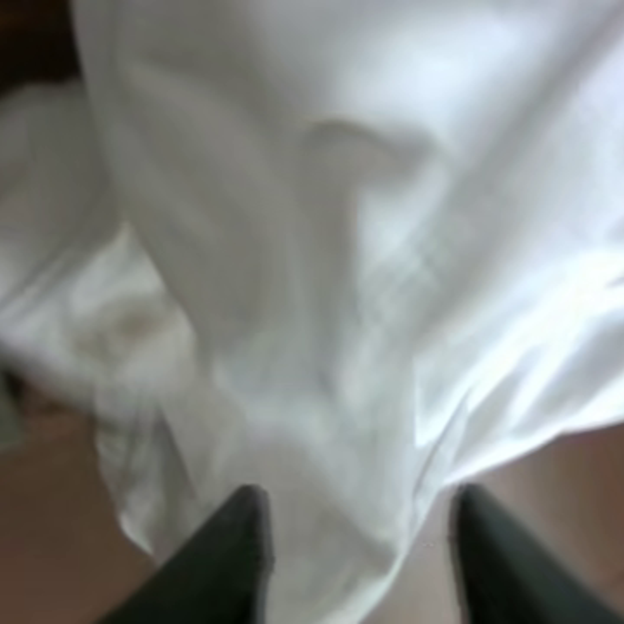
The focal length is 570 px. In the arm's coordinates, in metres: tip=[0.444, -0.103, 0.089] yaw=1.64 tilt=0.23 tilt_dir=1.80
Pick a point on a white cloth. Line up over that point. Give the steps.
White cloth: pixel (378, 243)
Going straight down, the gripper lands at: (303, 342)
Error right in the image ≈ 0.021 m
Error up in the image ≈ 0.026 m
Image right, in the arm's axes = (cos(yaw), sin(yaw)) = (cos(1.64), sin(1.64)) = (-0.069, 0.998)
Image up, in the arm's axes = (-sin(yaw), cos(yaw)) = (-0.998, -0.069)
Move = error right × image right + error up × image up = 0.021 × (-0.069, 0.998) + 0.026 × (-0.998, -0.069) = (-0.027, 0.019) m
New position = tip + move = (0.444, -0.103) + (-0.027, 0.019) = (0.417, -0.084) m
Distance to move = √((-0.027)² + 0.019²) = 0.033 m
Lined up to begin with (within 0.02 m)? 0.033 ≥ 0.02, so no
